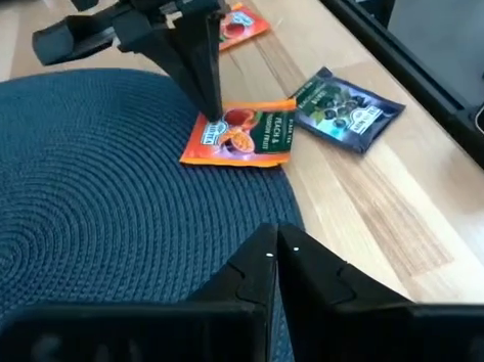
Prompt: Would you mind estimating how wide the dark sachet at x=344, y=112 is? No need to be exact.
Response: 7 centimeters.

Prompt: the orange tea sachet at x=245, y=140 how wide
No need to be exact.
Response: 7 centimeters.

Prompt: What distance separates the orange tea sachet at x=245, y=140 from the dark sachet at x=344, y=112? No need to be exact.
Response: 8 centimeters.

